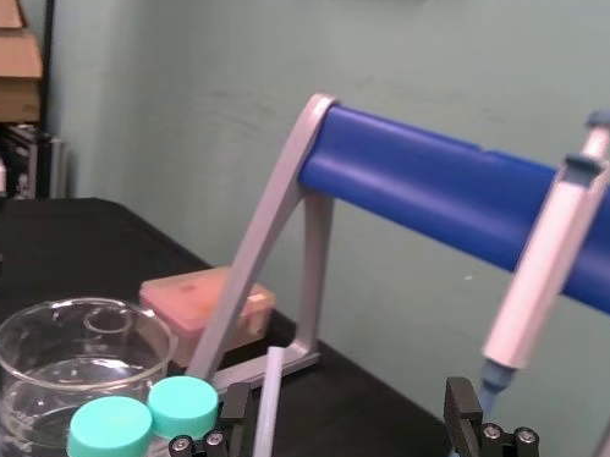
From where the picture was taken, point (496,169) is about 300 mm away.
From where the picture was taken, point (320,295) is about 483 mm away.
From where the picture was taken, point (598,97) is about 585 mm away.
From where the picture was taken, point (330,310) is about 911 mm away.
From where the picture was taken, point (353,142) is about 365 mm away.
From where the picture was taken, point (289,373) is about 488 mm away.
